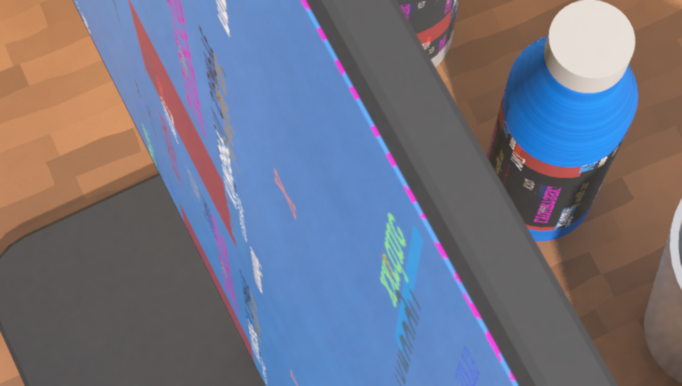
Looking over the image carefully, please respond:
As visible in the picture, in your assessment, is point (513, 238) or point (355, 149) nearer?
point (513, 238)

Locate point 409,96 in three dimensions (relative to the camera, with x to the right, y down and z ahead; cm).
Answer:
(0.8, -1.1, 18.6)

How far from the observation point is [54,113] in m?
0.71

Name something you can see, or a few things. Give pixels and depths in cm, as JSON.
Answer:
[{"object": "bottle", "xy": [565, 117], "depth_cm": 58.3}]

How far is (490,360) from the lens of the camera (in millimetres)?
189

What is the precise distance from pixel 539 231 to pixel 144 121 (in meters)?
0.22

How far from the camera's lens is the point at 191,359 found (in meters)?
0.67

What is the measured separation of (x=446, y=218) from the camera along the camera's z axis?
7.14 inches

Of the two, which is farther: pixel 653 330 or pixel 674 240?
pixel 653 330

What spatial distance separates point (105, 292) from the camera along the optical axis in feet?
2.22

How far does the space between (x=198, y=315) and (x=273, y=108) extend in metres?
0.42

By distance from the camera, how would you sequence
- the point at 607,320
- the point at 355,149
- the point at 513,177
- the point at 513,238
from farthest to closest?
1. the point at 607,320
2. the point at 513,177
3. the point at 355,149
4. the point at 513,238

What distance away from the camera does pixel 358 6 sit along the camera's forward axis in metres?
0.19

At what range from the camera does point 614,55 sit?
559mm

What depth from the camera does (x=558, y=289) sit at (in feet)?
0.59

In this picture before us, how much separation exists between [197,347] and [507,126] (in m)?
0.16

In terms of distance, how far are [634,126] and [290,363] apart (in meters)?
0.33

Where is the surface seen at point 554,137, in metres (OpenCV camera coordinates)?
(0.078, -0.020, 0.593)
